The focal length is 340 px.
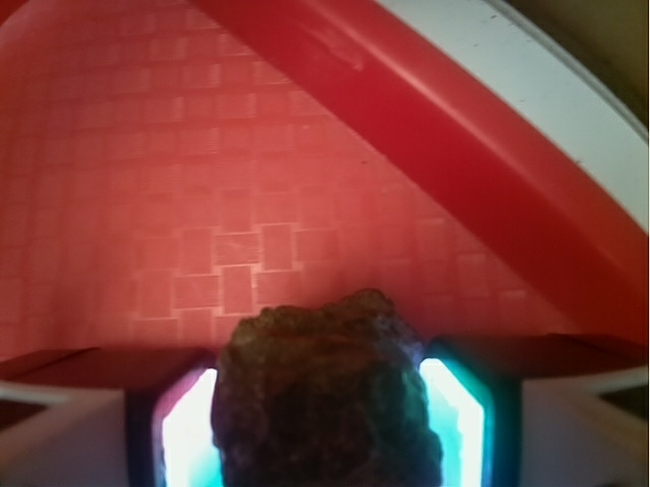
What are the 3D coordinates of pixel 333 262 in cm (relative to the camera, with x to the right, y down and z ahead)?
(0.5, 0.3, 7.1)

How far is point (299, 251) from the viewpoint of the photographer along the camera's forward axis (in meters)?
0.071

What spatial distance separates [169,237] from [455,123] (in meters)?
0.062

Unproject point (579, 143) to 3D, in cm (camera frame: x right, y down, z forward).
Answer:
(6.9, -2.7, 8.0)

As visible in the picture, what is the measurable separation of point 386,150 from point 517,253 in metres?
0.035

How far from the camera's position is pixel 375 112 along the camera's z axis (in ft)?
0.227

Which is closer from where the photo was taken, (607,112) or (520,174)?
(520,174)

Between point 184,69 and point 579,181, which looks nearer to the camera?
point 579,181

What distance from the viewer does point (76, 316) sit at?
6.9 centimetres

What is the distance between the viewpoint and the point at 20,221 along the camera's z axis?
0.072 meters

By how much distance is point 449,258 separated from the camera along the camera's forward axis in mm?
72

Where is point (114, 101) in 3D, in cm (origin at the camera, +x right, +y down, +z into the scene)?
(-4.8, -3.6, 7.9)

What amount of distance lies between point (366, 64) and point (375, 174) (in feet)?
0.073

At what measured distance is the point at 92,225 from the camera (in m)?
0.073

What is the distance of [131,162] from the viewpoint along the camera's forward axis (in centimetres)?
7.6

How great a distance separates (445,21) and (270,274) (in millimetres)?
80

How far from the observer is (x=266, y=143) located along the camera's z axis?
0.246 feet

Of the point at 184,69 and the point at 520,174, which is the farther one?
the point at 184,69

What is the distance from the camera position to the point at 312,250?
71 millimetres

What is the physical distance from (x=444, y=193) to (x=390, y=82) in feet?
0.083
